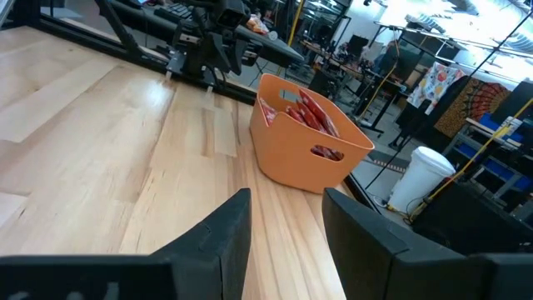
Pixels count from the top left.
Determine the left-right offset of the basket at pixel (308, 154) from the fingertips. No need to be exact.

58 millimetres right

Along the line the hand is pointing, how far ahead of the fingertips does the basket at pixel (308, 154) lie? No need to be exact.

about 300 millimetres

